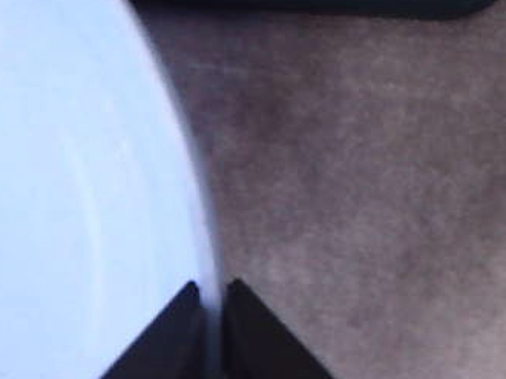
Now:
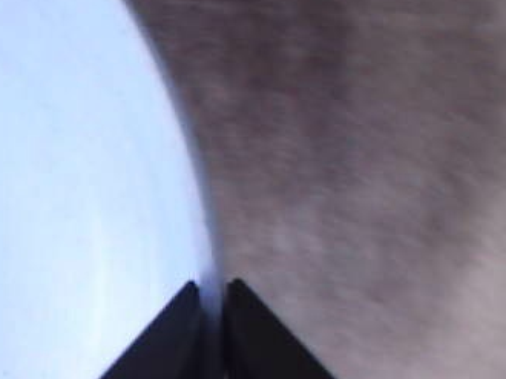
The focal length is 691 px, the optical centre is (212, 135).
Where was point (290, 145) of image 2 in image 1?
[288, 188]
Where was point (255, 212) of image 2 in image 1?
[252, 246]
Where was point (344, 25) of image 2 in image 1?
[341, 90]
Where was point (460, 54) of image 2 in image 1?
[436, 118]
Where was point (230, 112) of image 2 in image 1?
[238, 158]
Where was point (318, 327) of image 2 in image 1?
hidden
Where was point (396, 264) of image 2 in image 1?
[373, 295]
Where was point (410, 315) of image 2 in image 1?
[383, 341]
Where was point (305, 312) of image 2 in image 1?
hidden
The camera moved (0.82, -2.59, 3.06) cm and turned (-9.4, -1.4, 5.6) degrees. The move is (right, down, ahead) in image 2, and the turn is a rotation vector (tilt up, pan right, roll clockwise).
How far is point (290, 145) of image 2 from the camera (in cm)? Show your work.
Match in image 1: (288, 188)
Lens distortion: small
Corrected for the turn = (288, 188) rotated by (9.4, 1.4, -5.6) degrees = (305, 66)
Parallax in y = 66 - 145 = -79 px
Pixels from centre = 66 - 135 = -69 px
Depth = (focal length × move down - pixels from centre × move ahead) / parallax = (691 × (-2.59) - (-69) × 3.06) / (-79) = (-1789.69 - (-211.14)) / (-79) = -1578.55 / (-79) = 20.0 cm
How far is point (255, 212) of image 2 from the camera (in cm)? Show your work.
Match in image 1: (252, 246)
Lens distortion: small
Corrected for the turn = (252, 246) rotated by (9.4, 1.4, -5.6) degrees = (273, 127)
Parallax in y = 127 - 212 = -85 px
Pixels from centre = 127 - 135 = -8 px
Depth = (focal length × move down - pixels from centre × move ahead) / parallax = (691 × (-2.59) - (-8) × 3.06) / (-85) = (-1789.69 - (-24.48)) / (-85) = -1765.21 / (-85) = 20.8 cm
